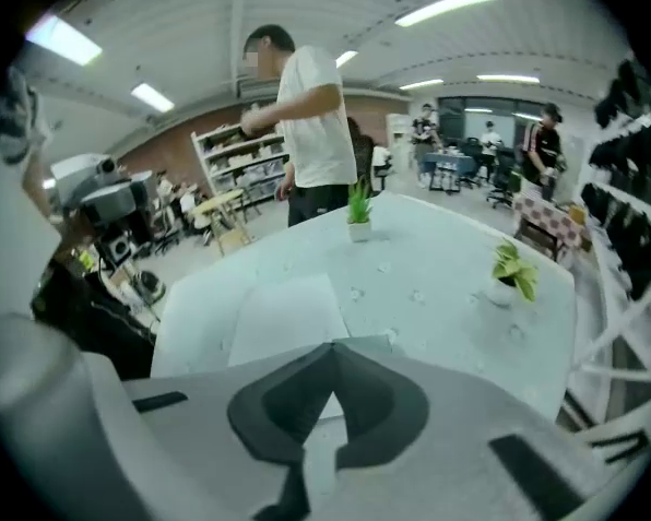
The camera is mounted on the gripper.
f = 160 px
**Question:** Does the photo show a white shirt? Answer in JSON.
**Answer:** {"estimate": true}

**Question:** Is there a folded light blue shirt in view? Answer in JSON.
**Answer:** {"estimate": false}

